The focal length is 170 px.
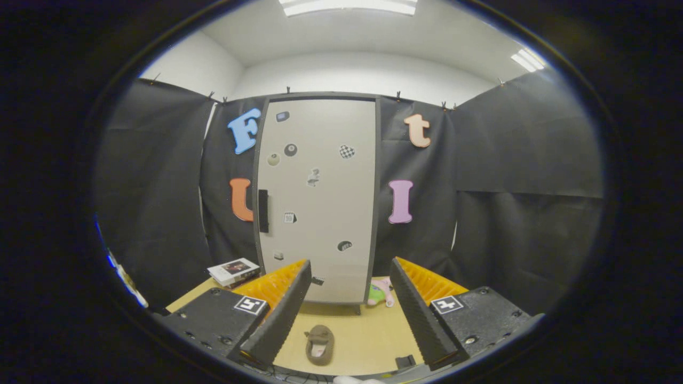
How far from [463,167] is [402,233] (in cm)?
73.6

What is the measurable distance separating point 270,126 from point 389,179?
906mm

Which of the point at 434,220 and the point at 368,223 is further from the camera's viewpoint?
the point at 434,220

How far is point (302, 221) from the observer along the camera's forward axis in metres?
0.483

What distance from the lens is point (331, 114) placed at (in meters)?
0.472

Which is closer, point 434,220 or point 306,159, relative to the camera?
point 306,159

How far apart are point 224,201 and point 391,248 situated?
1.304 meters

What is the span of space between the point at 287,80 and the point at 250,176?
42.57 inches

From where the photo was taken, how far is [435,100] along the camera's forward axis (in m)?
1.172

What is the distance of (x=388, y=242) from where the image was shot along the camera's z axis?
1.210 m

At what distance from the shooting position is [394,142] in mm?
1169

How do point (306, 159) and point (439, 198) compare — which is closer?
point (306, 159)

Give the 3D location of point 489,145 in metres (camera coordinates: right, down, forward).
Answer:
(0.897, -0.381, 0.767)

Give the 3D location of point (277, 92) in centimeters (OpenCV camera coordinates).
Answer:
(-60.8, -108.3, 117.7)

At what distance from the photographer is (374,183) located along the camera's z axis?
483 mm

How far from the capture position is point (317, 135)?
477 mm

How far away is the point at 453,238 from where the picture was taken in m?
1.178

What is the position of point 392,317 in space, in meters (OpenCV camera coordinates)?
(0.191, 0.553, 0.537)

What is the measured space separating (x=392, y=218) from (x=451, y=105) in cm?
130.7

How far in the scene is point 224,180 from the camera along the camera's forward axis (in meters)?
1.087
